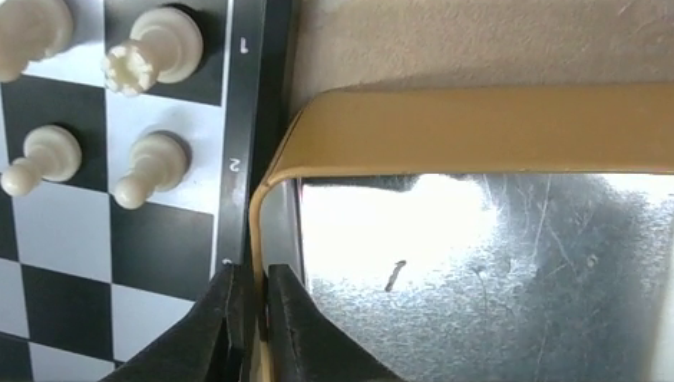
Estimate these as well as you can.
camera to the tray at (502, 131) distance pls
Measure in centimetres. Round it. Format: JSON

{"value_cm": 13}

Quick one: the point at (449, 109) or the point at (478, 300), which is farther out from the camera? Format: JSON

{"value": "point at (478, 300)"}

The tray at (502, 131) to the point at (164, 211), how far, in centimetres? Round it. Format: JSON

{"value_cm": 9}

